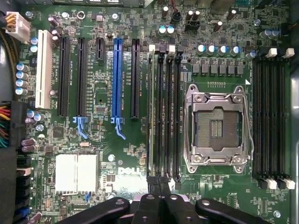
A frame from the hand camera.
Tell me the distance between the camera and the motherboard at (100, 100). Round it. 0.21 metres
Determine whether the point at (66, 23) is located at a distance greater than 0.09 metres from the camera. yes
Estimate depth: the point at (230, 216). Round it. 0.08 metres
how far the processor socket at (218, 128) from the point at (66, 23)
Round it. 0.22 metres
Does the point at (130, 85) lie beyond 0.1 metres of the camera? yes
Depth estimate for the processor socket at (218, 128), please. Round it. 0.21 metres
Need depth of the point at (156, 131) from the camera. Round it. 0.21 metres
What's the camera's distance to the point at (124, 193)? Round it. 0.21 metres
